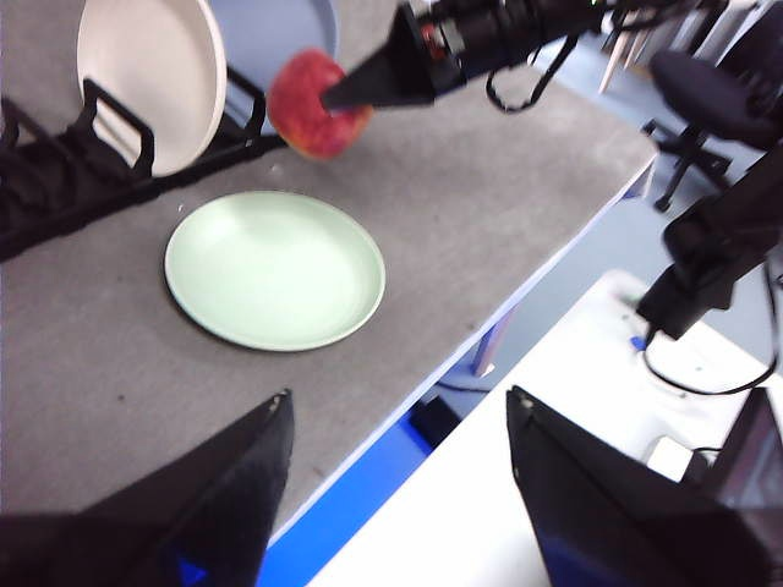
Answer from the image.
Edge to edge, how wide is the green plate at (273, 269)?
20.0 centimeters
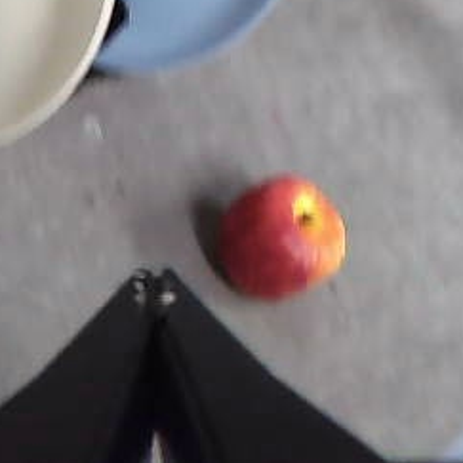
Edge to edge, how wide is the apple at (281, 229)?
7.6 centimeters
